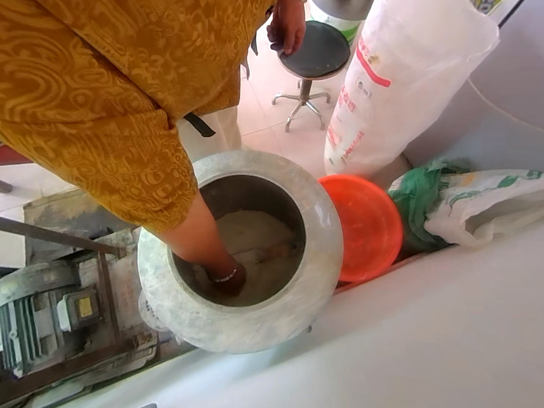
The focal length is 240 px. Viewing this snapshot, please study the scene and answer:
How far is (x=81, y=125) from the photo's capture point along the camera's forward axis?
0.163 metres

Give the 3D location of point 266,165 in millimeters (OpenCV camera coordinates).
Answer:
(-10, -73, 468)

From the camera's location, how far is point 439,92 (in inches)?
25.89

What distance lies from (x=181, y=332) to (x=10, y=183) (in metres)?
1.477

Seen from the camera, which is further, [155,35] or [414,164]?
[414,164]

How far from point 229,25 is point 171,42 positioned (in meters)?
0.074

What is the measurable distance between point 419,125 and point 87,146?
88.7cm

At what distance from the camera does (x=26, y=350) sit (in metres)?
0.752

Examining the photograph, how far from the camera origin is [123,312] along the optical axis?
3.402ft

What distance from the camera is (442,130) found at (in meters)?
1.113

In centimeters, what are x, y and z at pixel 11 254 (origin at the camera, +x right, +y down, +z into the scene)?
(-113.6, 22.0, 106.3)

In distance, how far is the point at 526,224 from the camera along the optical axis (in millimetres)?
672

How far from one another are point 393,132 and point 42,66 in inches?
35.08

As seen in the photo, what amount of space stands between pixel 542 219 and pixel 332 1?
1.160 m

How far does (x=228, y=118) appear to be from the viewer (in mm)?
933

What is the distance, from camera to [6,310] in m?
0.781

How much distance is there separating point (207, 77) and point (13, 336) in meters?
1.038

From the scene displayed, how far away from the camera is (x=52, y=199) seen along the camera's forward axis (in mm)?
1234

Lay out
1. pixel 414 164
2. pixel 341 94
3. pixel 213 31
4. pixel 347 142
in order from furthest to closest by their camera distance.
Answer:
pixel 414 164 → pixel 347 142 → pixel 341 94 → pixel 213 31

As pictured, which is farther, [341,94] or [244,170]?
[341,94]

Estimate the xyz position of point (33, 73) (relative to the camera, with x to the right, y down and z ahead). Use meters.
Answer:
(-0.129, -0.070, 0.132)

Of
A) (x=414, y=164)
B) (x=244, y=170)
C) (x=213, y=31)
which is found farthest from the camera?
(x=414, y=164)

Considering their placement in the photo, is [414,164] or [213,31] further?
[414,164]
